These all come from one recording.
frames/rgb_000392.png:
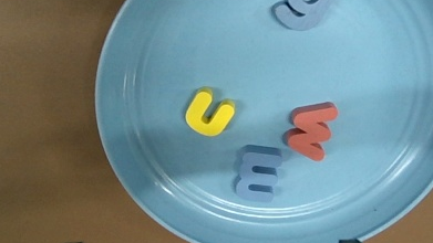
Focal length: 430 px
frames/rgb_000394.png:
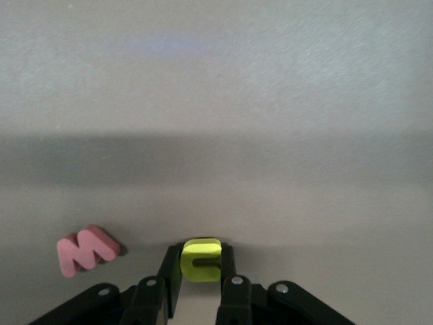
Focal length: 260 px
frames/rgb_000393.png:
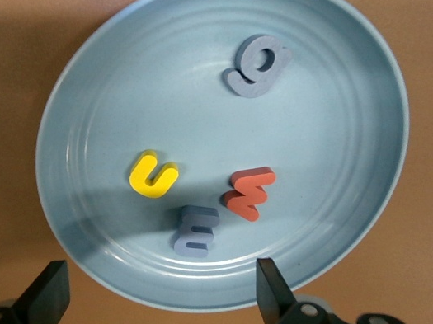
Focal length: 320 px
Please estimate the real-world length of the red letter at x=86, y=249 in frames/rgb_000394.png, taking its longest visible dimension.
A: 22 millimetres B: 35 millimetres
B
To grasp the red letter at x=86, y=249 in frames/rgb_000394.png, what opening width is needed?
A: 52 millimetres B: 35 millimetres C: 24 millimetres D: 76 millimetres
C
